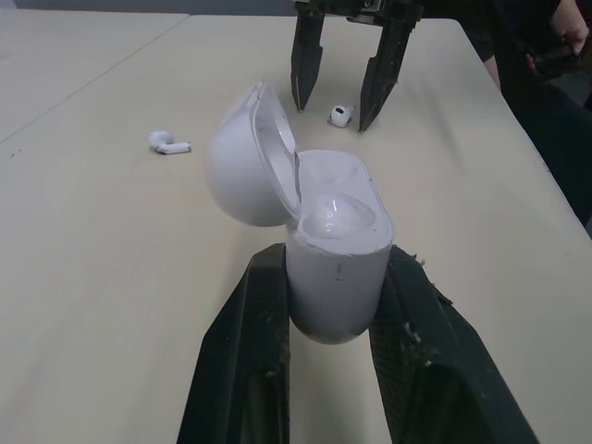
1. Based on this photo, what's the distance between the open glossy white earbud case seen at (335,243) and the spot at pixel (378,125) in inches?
About 8.8 inches.
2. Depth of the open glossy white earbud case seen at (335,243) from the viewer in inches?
About 2.6 inches.
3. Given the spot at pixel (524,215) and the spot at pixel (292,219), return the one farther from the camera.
The spot at pixel (524,215).
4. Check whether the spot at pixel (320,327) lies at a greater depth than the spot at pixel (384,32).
No.
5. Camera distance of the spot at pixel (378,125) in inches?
About 10.6 inches.
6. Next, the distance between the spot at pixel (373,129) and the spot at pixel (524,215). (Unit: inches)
About 4.4 inches.
